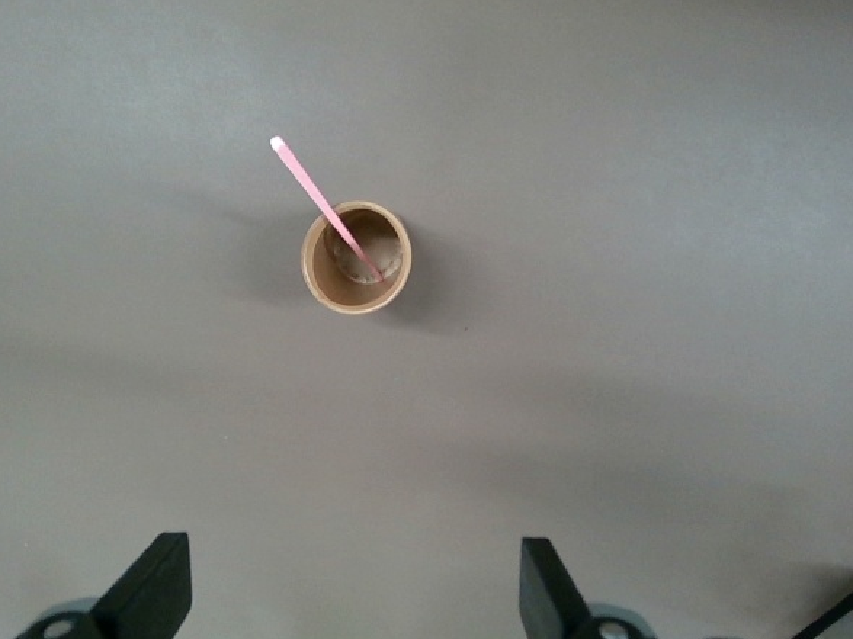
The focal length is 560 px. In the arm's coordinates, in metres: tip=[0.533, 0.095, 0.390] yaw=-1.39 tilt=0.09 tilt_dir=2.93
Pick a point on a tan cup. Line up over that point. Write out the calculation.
Tan cup: at (343, 269)
Spot straight below the gripper: (395, 326)
Error right in the picture ≈ -0.048 m
Error up in the picture ≈ 0.056 m
Picture right, in the arm's axes = (cos(yaw), sin(yaw)) = (cos(-1.39), sin(-1.39)) = (0.180, -0.984)
Picture up, in the arm's axes = (-sin(yaw), cos(yaw)) = (0.984, 0.180)
Move = error right × picture right + error up × picture up = -0.048 × (0.180, -0.984) + 0.056 × (0.984, 0.180) = (0.046, 0.057) m
Goal = tip + move = (0.533, 0.095) + (0.046, 0.057) = (0.579, 0.152) m
Distance to move = √(0.046² + 0.057²) = 0.073 m
Lined up before moving (within 0.02 m)? 0.073 ≥ 0.02, so no
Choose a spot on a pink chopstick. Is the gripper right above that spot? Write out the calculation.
Pink chopstick: at (279, 145)
Spot straight below the gripper: (395, 326)
Error right in the picture ≈ -0.058 m
Error up in the picture ≈ 0.139 m
Picture right, in the arm's axes = (cos(yaw), sin(yaw)) = (cos(-1.39), sin(-1.39)) = (0.180, -0.984)
Picture up, in the arm's axes = (-sin(yaw), cos(yaw)) = (0.984, 0.180)
Move = error right × picture right + error up × picture up = -0.058 × (0.180, -0.984) + 0.139 × (0.984, 0.180) = (0.126, 0.082) m
Goal = tip + move = (0.533, 0.095) + (0.126, 0.082) = (0.659, 0.177) m
Distance to move = √(0.126² + 0.082²) = 0.150 m
Lined up (within 0.02 m)? 0.150 ≥ 0.02, so no
